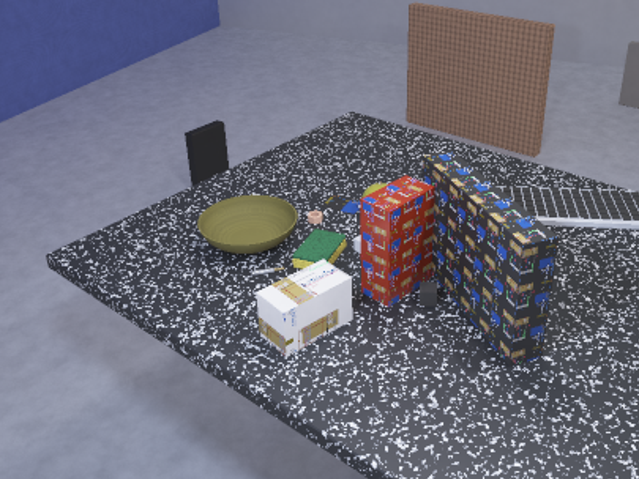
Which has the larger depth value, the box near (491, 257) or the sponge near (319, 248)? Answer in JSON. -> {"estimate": "sponge"}
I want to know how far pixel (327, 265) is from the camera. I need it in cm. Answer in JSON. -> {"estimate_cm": 105.7}
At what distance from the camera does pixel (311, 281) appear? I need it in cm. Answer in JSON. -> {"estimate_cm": 102.4}
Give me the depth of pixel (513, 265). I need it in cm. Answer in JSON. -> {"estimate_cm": 89.9}
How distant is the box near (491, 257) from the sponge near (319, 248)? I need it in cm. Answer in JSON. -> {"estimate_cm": 34.3}
